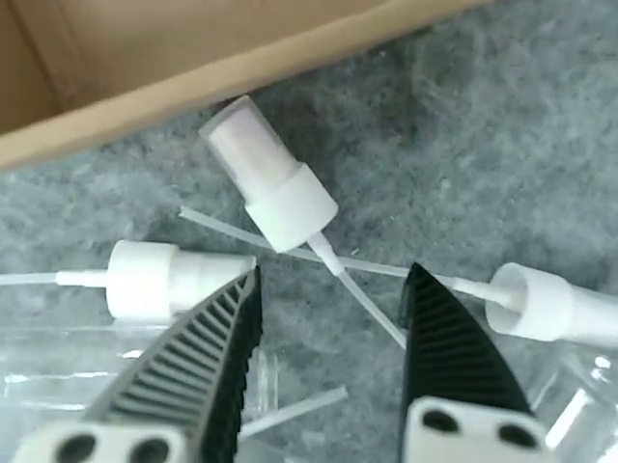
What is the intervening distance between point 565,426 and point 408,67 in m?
0.14

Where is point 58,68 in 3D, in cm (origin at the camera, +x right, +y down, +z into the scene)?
(-6.7, -4.5, 11.7)

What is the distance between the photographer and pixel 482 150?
12.6cm

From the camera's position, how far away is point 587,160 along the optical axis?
0.13 m

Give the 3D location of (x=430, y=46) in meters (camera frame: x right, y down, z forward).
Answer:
(0.033, -0.051, 0.118)

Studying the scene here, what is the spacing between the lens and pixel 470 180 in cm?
12.9

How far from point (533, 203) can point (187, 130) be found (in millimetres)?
104

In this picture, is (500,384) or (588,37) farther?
(588,37)

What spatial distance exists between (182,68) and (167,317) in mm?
71

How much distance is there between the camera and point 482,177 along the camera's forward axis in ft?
0.42

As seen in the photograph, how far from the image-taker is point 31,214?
132 mm

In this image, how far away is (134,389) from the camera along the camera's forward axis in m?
0.09

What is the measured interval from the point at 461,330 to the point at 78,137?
0.294 feet

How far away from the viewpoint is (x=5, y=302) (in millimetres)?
140

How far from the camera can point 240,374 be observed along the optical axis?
10.5 cm

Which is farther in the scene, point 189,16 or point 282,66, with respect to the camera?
point 189,16

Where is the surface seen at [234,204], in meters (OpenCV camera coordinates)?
(-0.022, -0.010, 0.132)

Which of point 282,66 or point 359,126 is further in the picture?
point 359,126

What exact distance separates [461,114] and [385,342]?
0.07 meters

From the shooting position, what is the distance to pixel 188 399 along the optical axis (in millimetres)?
84

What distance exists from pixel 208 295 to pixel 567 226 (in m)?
0.11
